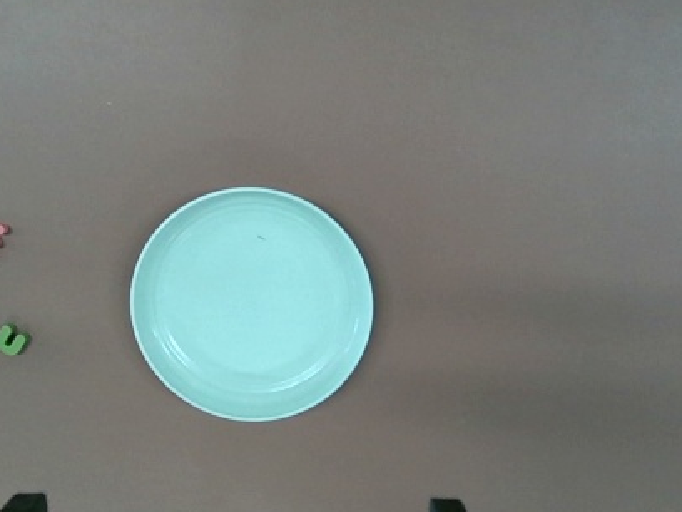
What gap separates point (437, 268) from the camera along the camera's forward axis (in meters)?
0.547

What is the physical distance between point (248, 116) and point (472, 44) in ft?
0.598

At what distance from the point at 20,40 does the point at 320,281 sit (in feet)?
1.011

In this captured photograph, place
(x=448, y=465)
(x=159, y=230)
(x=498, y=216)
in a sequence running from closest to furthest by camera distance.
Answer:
(x=159, y=230) < (x=498, y=216) < (x=448, y=465)

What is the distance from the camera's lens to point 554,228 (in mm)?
544

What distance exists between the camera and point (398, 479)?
58.4 centimetres

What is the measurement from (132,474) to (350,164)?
13.48 inches

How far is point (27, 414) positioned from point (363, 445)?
12.06 inches

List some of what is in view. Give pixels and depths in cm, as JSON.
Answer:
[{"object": "green plate", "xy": [251, 303], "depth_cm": 54.4}]

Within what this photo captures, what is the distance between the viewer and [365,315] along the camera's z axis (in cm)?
53.1

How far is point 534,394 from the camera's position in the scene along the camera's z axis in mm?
572

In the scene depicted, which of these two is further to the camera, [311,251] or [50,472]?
[50,472]

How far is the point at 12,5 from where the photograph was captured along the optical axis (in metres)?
0.493

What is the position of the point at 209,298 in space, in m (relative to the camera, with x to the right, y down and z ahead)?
(-0.112, 0.036, 0.542)

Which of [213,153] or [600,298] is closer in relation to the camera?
[213,153]

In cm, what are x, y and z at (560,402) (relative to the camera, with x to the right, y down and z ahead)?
(19.0, 12.8, 57.4)

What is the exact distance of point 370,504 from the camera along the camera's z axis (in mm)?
589

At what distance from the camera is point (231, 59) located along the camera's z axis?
1.666ft
